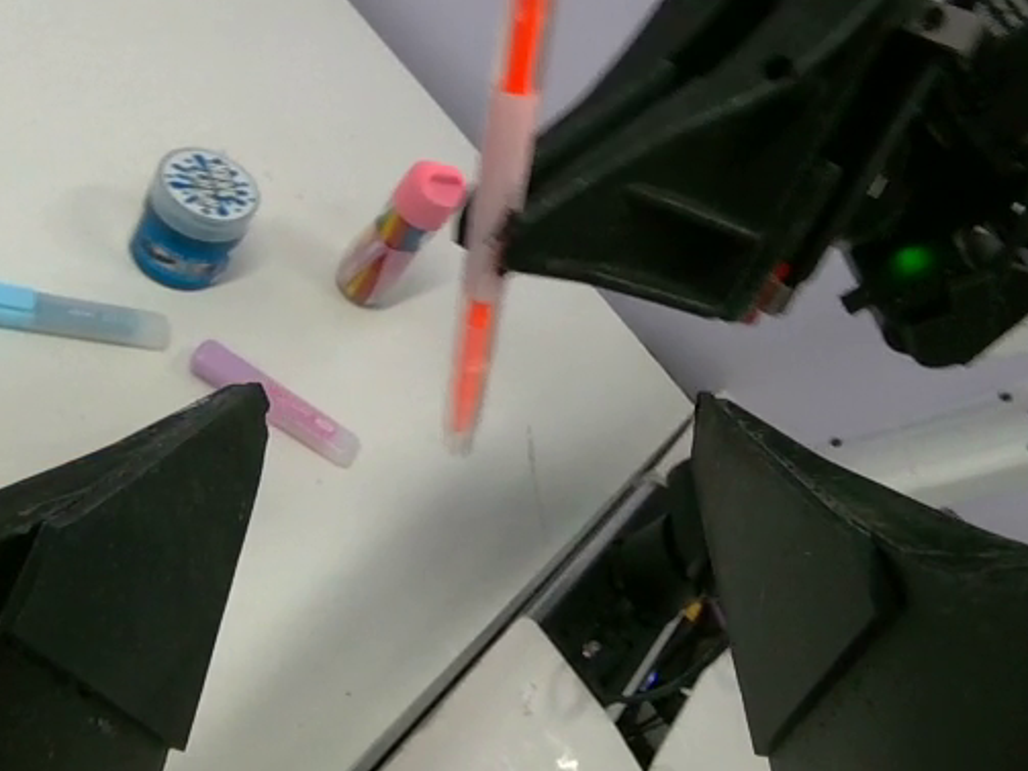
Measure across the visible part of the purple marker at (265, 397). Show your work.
Physical span ≈ 12.0 cm
Opposite edges: (195, 350), (355, 457)
Span in pixels = √((355 - 195)² + (457 - 350)²) = 192 px
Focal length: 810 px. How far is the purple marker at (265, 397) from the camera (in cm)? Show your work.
Distance from the camera = focal length · physical span / span in pixels = 810 · 12.0 / 192 = 50.6 cm
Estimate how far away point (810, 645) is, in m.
0.090
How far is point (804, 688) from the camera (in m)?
0.092
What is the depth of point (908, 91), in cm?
20.8
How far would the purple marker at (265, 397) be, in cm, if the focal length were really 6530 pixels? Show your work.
Distance from the camera = focal length · physical span / span in pixels = 6530 · 12.0 / 192 = 408.1 cm
